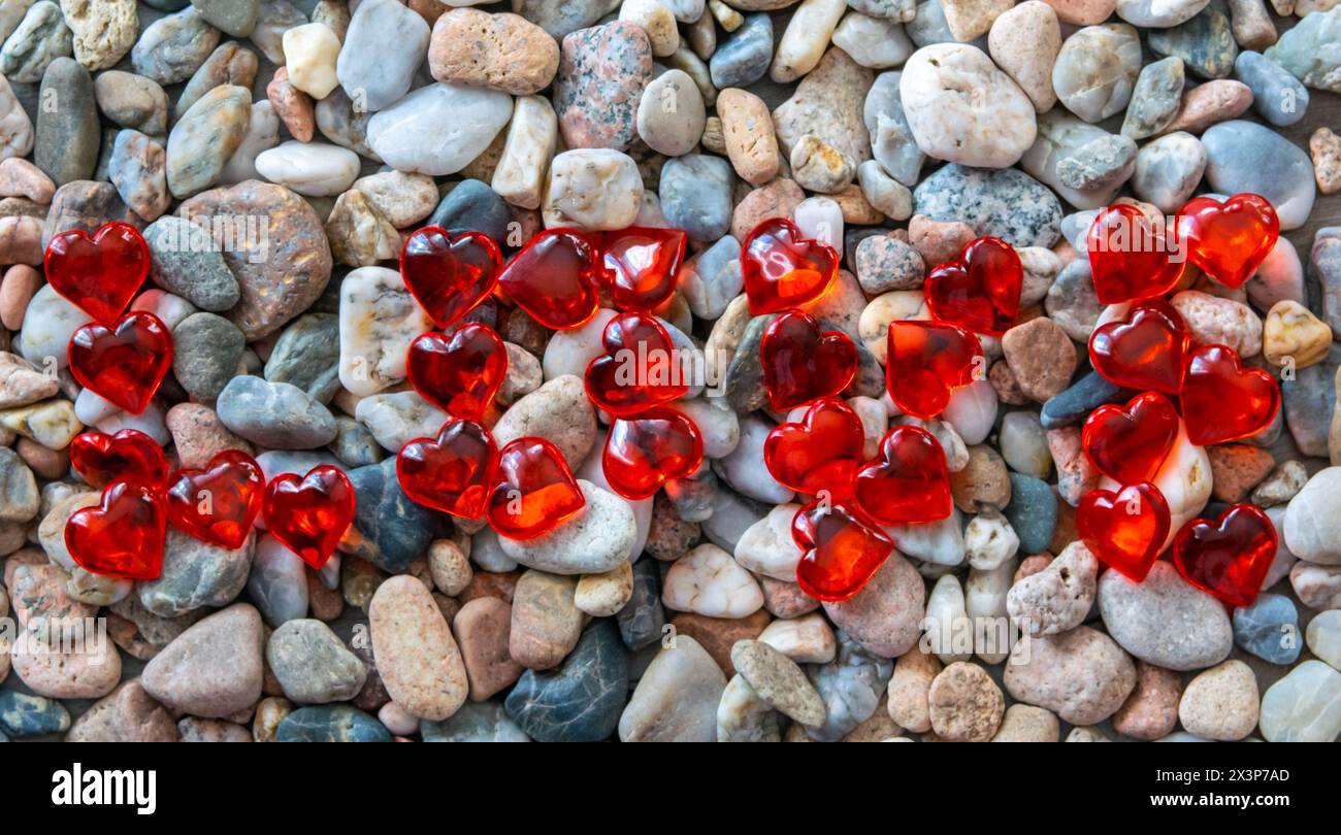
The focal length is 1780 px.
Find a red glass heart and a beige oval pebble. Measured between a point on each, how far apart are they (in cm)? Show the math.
Red glass heart: at (122, 360), depth ≈ 37.5 cm
Beige oval pebble: at (416, 648), depth ≈ 37.4 cm
Offset across the image ≈ 8.7 cm
Depth offset = 37.5 − 37.4 = 0.1 cm
Straight-line distance = √(offset across the image² + depth offset²) = √(8.7² + 0.1²) = 8.7 cm
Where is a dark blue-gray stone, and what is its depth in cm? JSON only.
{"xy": [992, 204], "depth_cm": 38.3}
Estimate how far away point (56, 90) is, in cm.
38.3
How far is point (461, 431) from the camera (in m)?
0.374
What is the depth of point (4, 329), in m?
0.386
